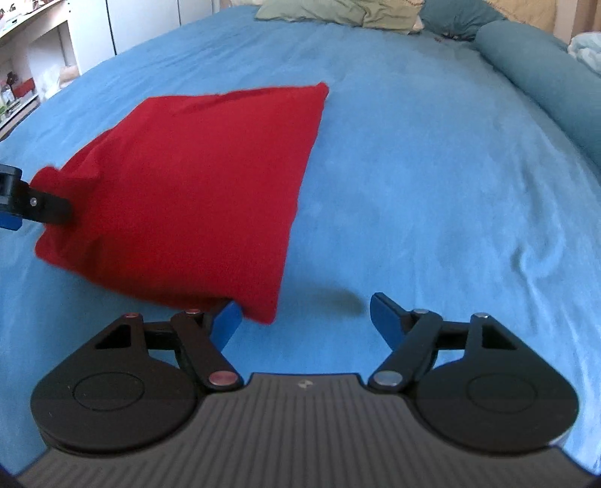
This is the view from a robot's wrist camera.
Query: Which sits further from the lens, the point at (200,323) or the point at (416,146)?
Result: The point at (416,146)
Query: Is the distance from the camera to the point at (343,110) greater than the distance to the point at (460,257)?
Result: Yes
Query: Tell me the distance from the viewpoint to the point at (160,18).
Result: 0.839 metres
